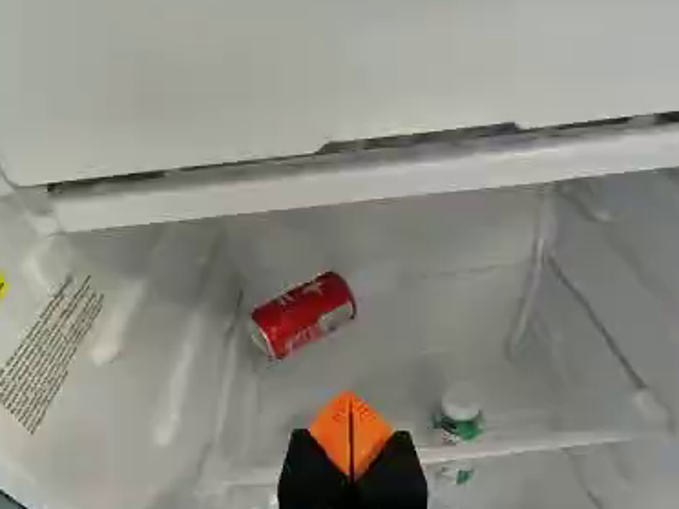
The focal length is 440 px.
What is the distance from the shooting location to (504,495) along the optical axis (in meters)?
0.469

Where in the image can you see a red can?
(302,312)

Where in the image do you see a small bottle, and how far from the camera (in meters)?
(462, 415), 0.413 meters

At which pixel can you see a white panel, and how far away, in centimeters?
(376, 35), 17.0 centimeters

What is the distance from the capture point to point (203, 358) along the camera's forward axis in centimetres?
38.5

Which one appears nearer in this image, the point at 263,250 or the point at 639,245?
the point at 639,245

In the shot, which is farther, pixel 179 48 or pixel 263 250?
pixel 263 250

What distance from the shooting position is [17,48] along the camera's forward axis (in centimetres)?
16.4

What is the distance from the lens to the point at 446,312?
1.928 feet

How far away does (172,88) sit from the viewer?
0.573ft

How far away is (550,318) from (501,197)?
6.46 inches

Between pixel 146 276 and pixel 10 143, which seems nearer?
pixel 10 143

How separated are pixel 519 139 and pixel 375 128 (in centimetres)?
6.7

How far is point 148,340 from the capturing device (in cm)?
30.0

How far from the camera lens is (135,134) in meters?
0.183

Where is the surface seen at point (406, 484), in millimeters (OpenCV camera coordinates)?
(21, 71, 124)

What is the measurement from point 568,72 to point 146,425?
29.7 centimetres

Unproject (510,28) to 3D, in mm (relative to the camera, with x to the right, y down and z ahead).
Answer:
(61, -79, 172)

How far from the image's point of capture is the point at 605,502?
1.385 ft

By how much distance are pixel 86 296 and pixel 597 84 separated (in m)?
0.263
